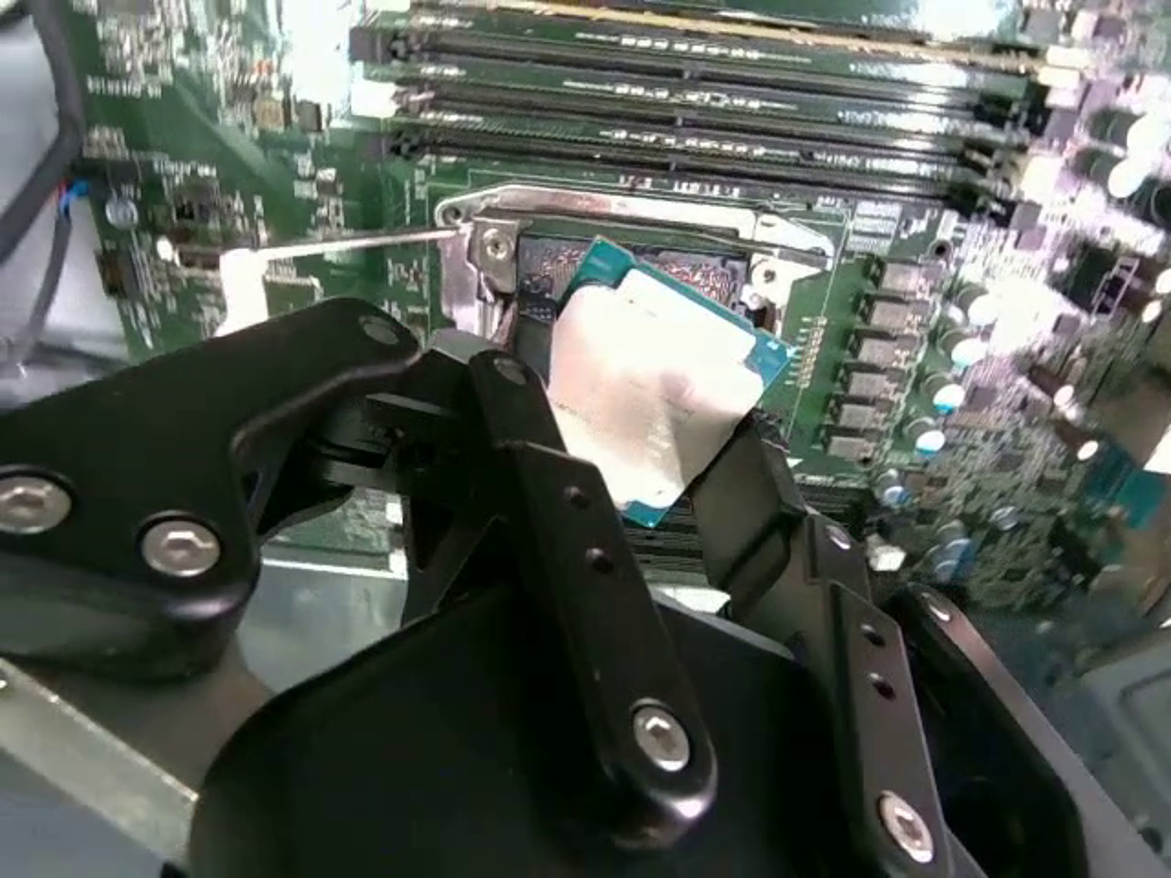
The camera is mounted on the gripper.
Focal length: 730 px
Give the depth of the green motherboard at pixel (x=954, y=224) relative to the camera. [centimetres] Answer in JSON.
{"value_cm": 18.2}

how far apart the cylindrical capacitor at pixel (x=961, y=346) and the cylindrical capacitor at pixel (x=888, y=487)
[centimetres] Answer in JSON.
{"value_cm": 4.8}

